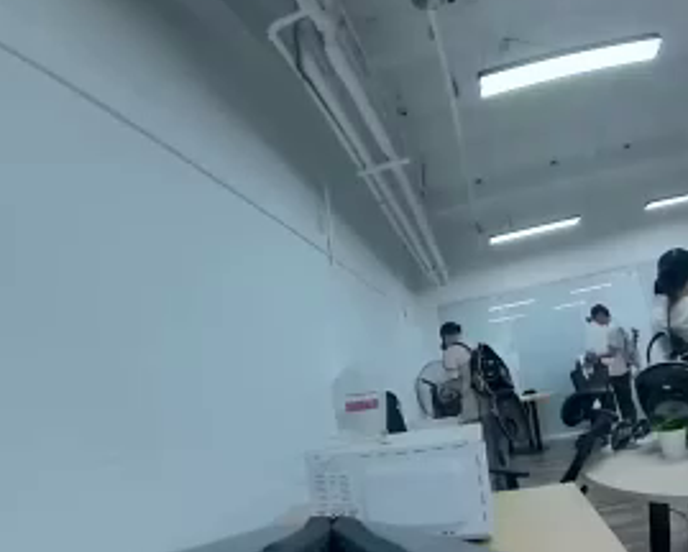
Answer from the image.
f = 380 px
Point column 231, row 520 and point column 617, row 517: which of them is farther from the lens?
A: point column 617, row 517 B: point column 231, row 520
A
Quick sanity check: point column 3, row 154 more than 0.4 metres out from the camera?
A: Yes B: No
A
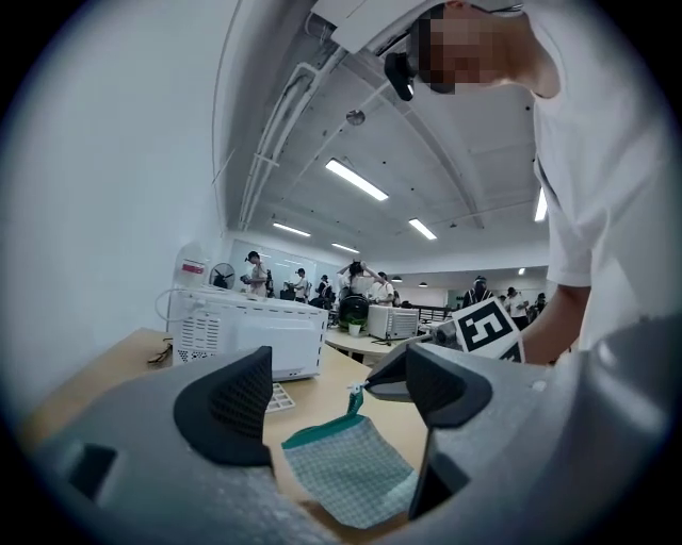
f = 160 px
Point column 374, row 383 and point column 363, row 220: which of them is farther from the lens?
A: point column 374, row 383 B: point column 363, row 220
B
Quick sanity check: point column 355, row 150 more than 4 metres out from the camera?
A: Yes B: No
B
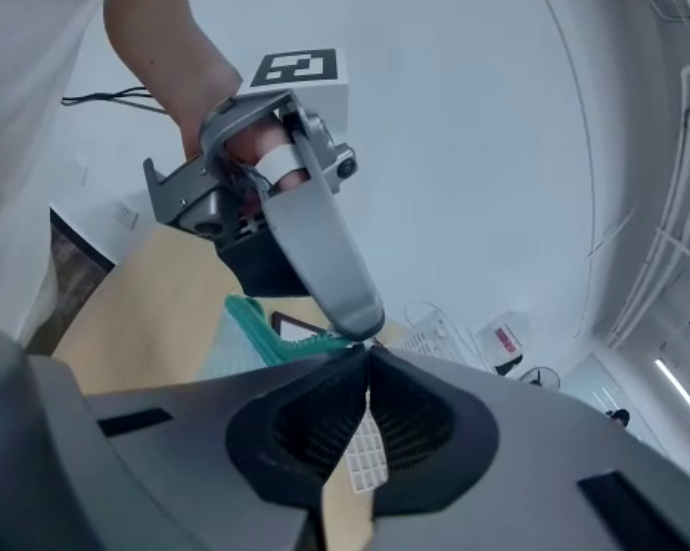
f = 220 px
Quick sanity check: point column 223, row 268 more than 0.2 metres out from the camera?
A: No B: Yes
B
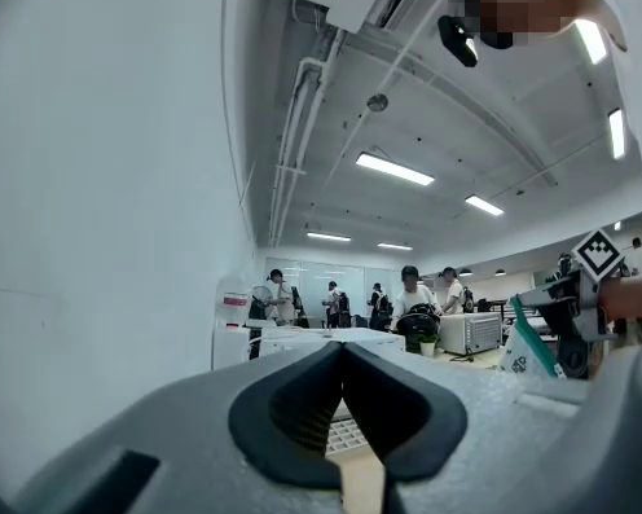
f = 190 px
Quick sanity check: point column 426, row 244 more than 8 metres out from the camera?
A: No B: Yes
A
